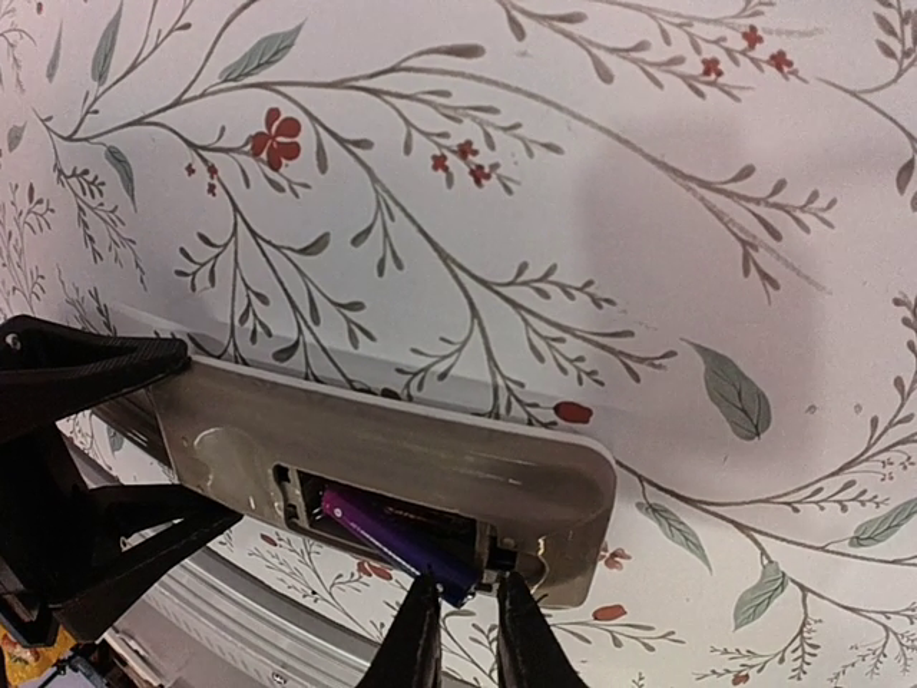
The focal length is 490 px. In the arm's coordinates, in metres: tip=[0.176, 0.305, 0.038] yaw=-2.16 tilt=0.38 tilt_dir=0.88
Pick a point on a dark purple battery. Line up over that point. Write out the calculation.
Dark purple battery: pixel (399, 543)
Spot straight below the gripper: (481, 561)
Gap right in the picture ≈ -0.019 m
Gap up in the picture ≈ 0.002 m
Picture right, in the arm's axes = (cos(yaw), sin(yaw)) = (cos(-2.16), sin(-2.16)) = (-0.556, -0.831)
Picture up, in the arm's axes = (-sin(yaw), cos(yaw)) = (0.831, -0.556)
Move = gap right × picture right + gap up × picture up = -0.019 × (-0.556, -0.831) + 0.002 × (0.831, -0.556) = (0.012, 0.015) m
Goal = tip + move = (0.176, 0.305) + (0.012, 0.015) = (0.188, 0.320) m
Length of the move = √(0.012² + 0.015²) = 0.019 m
Lined up already (within 0.02 m)? 0.019 < 0.02, so yes
